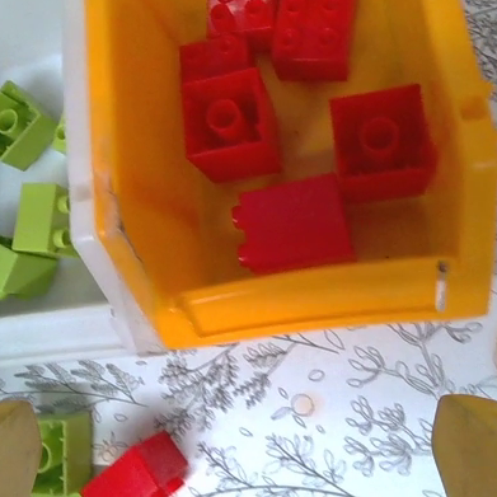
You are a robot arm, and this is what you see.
1. Between the orange bin at column 170, row 239 and the green brick at column 13, row 125, which sits closer to the robot's fingertips?
orange bin
2. Relative position in the image: is the red lego at column 318, row 0 right or left of the green brick at column 13, row 125?
right
